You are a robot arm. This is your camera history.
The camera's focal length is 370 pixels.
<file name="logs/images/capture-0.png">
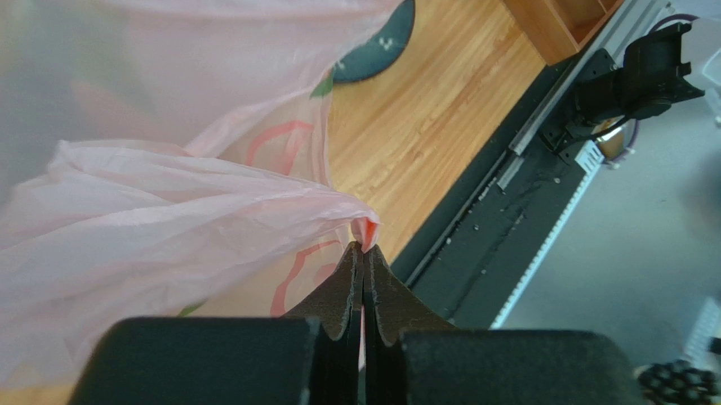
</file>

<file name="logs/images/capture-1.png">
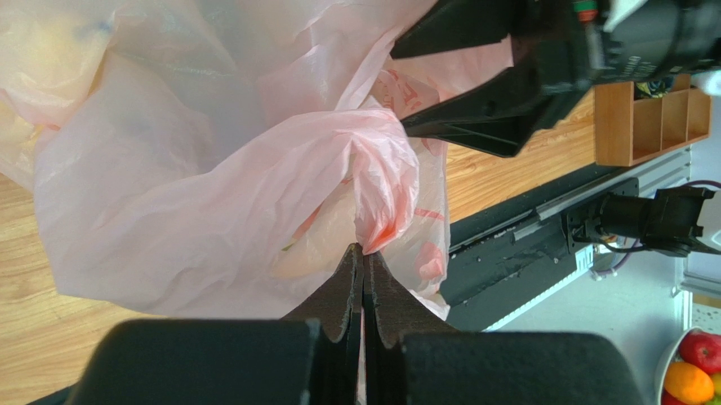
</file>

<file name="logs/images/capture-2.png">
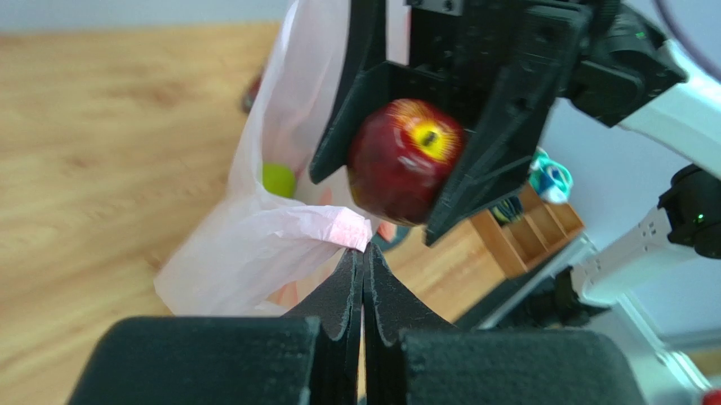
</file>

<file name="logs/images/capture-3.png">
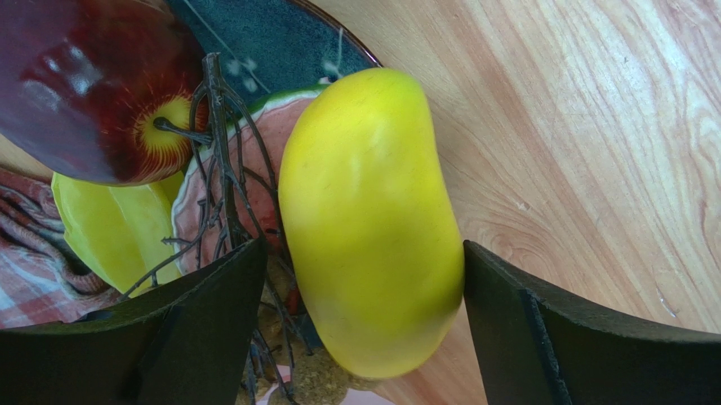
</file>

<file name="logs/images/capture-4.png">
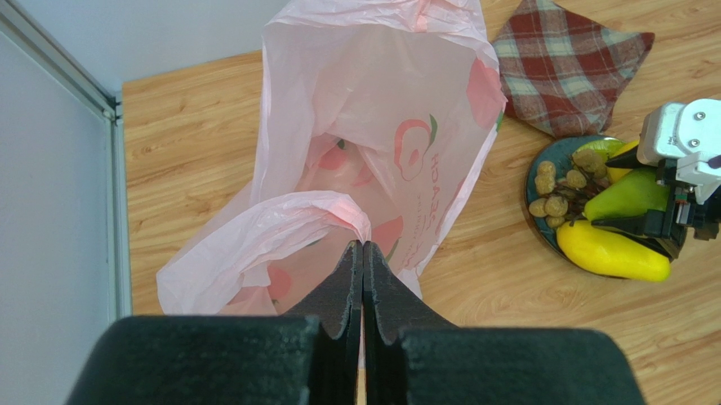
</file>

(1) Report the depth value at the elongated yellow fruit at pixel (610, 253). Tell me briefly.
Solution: About 41.7 centimeters from the camera.
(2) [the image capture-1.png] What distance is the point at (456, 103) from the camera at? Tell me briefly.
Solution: I'd say 20.0 centimeters.
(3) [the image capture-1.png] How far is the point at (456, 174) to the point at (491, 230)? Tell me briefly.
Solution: I'd say 9.7 centimeters.
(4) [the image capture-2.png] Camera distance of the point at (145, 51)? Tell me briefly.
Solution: Roughly 60.9 centimeters from the viewpoint.
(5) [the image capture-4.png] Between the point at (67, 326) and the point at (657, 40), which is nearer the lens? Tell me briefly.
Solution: The point at (67, 326), it seems.
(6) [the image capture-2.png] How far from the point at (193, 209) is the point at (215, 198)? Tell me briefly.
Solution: About 3.4 centimeters apart.
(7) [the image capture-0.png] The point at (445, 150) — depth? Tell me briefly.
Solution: About 45.0 centimeters from the camera.
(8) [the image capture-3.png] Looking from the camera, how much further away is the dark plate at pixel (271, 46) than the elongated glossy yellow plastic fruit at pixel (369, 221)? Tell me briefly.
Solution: Around 4.1 centimeters deeper.
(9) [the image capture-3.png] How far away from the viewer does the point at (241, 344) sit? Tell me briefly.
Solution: Approximately 11.9 centimeters.
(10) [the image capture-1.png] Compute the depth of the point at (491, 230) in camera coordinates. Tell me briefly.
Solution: Roughly 46.5 centimeters from the viewpoint.
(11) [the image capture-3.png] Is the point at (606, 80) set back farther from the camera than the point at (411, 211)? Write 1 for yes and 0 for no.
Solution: 1
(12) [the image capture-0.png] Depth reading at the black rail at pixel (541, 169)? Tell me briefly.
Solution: Depth: 50.2 centimeters.
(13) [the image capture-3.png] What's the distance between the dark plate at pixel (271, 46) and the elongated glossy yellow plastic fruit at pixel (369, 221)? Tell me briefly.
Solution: 9.2 centimeters or so.
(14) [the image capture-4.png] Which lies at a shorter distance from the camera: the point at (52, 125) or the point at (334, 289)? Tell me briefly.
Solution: The point at (334, 289) is in front.
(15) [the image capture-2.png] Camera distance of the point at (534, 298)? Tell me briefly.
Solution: The point at (534, 298) sits about 67.3 centimeters away.
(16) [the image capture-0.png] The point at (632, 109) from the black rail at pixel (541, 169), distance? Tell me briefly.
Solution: Around 12.5 centimeters, point to point.
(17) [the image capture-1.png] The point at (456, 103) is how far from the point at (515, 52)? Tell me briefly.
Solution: ~5.7 centimeters
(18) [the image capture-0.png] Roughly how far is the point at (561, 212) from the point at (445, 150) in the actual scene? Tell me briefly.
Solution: Roughly 20.1 centimeters.
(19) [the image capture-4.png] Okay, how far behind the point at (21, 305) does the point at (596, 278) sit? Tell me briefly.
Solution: I'd say 8.9 centimeters.
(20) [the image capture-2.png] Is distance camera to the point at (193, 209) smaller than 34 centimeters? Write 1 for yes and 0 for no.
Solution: 0
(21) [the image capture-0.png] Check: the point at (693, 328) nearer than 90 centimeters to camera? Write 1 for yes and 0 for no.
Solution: 1
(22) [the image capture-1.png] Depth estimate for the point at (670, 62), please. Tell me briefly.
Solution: I'd say 17.2 centimeters.
